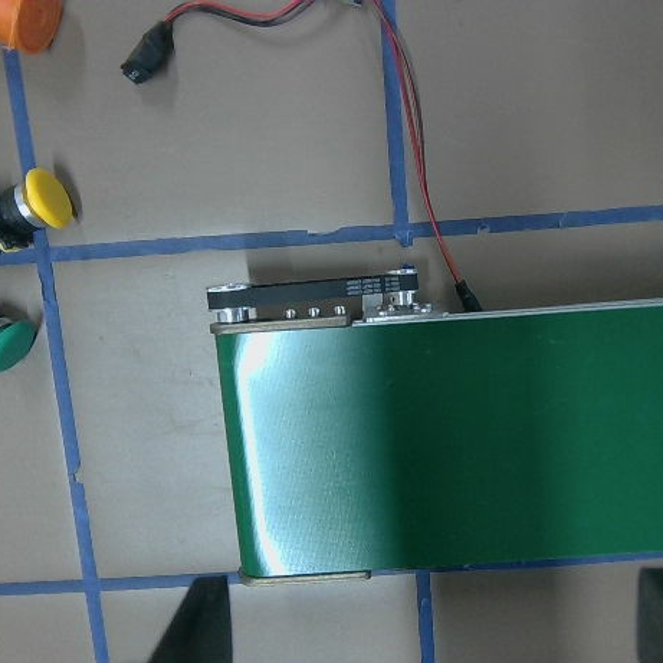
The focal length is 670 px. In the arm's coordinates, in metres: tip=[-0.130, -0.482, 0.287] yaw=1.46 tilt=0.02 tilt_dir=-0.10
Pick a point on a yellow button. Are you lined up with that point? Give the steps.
Yellow button: at (48, 200)
Going straight down, the gripper lands at: (400, 393)
Error right in the picture ≈ -0.216 m
Error up in the picture ≈ 0.118 m
Picture right, in the arm's axes = (cos(yaw), sin(yaw)) = (cos(1.46), sin(1.46)) = (0.111, 0.994)
Picture up, in the arm's axes = (-sin(yaw), cos(yaw)) = (-0.994, 0.111)
Move = error right × picture right + error up × picture up = -0.216 × (0.111, 0.994) + 0.118 × (-0.994, 0.111) = (-0.141, -0.202) m
Target = tip + move = (-0.130, -0.482) + (-0.141, -0.202) = (-0.271, -0.684) m
Length of the move = √((-0.141)² + (-0.202)²) = 0.246 m
Lined up (within 0.02 m)? 0.246 ≥ 0.02, so no
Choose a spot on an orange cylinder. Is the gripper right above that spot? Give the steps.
Orange cylinder: at (25, 25)
Going straight down, the gripper lands at: (400, 393)
Error right in the picture ≈ -0.214 m
Error up in the picture ≈ 0.218 m
Picture right, in the arm's axes = (cos(yaw), sin(yaw)) = (cos(1.46), sin(1.46)) = (0.111, 0.994)
Picture up, in the arm's axes = (-sin(yaw), cos(yaw)) = (-0.994, 0.111)
Move = error right × picture right + error up × picture up = -0.214 × (0.111, 0.994) + 0.218 × (-0.994, 0.111) = (-0.240, -0.189) m
Target = tip + move = (-0.130, -0.482) + (-0.240, -0.189) = (-0.370, -0.671) m
Length of the move = √((-0.240)² + (-0.189)²) = 0.305 m
Lined up (within 0.02 m)? 0.305 ≥ 0.02, so no
